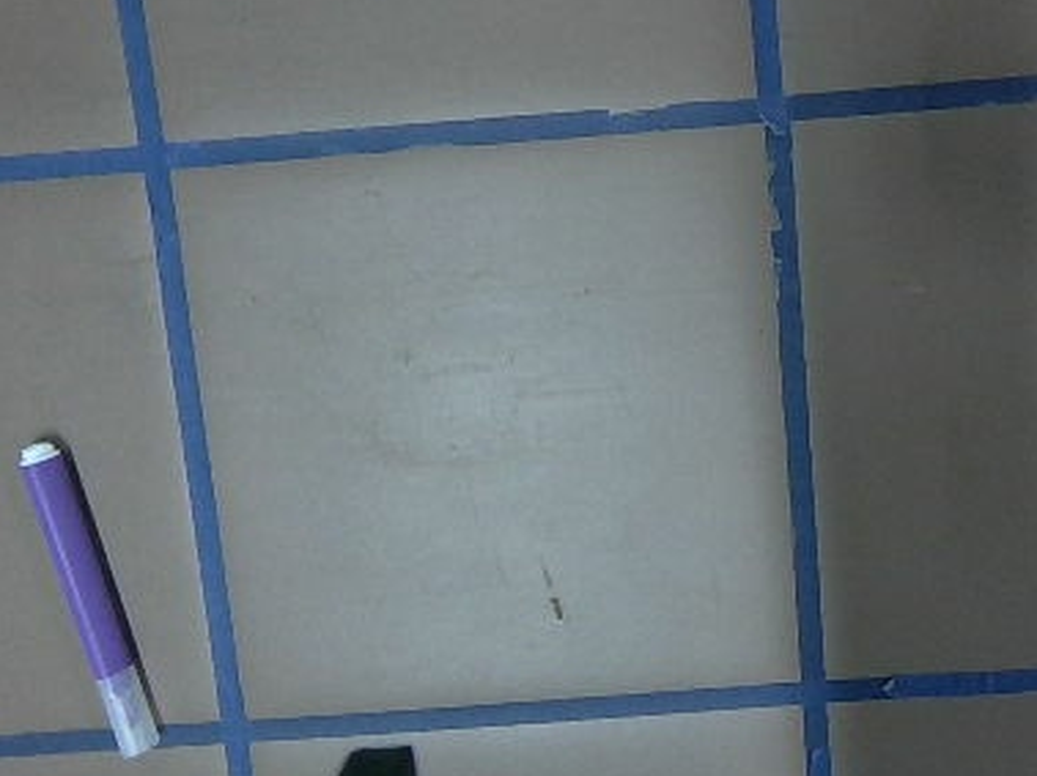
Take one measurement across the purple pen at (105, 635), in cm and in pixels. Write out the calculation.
Physical size ~ 13.3 cm
Endpoints: (39, 443), (145, 748)
Size in the image = sqrt((145 - 39)**2 + (748 - 443)**2) = 323 px
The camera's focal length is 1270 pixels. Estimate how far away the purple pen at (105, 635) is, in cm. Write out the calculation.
Distance from the camera = focal length * physical size / size in the image = 1270 * 13.3 / 323 = 52.3 cm
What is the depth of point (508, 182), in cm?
49.1
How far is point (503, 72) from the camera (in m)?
0.484
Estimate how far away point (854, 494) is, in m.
0.511
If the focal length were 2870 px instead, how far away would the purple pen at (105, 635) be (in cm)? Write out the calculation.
Distance from the camera = focal length * physical size / size in the image = 2870 * 13.3 / 323 = 118.2 cm
